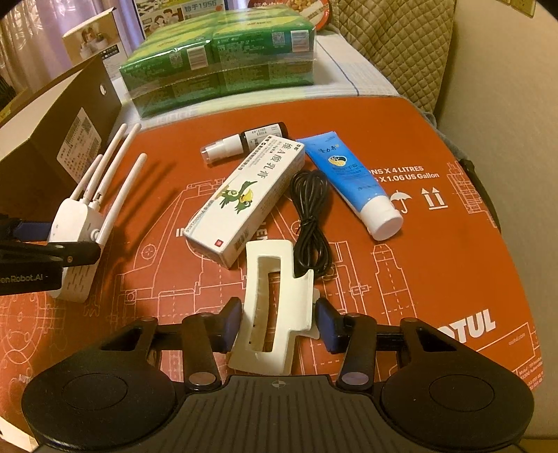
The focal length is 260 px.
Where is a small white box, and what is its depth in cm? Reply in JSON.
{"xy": [231, 216], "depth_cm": 18.9}
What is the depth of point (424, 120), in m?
0.282
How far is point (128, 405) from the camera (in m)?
0.042
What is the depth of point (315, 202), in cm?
20.1
